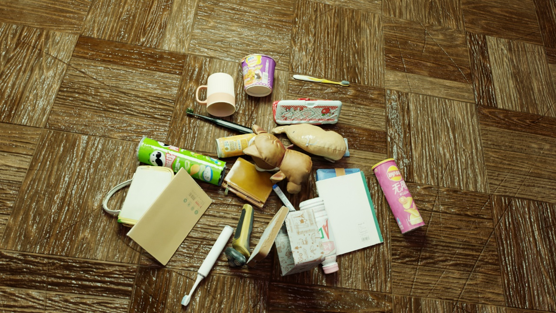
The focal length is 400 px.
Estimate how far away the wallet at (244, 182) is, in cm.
111.3
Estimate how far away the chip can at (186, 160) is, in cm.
109.0
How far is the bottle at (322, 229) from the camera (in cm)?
106.6
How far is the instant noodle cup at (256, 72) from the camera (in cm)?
122.9
